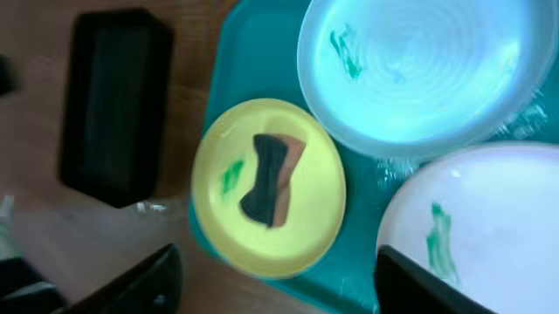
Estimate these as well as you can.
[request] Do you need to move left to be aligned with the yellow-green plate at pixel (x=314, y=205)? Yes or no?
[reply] no
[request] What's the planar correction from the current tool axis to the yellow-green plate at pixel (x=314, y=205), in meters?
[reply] right by 0.038 meters, then down by 0.096 meters
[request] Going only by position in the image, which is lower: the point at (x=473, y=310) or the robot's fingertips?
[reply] the point at (x=473, y=310)
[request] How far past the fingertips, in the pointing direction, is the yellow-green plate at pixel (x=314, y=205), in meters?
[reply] 0.173 meters
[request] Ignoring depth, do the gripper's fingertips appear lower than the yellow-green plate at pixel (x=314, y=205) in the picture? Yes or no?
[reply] yes
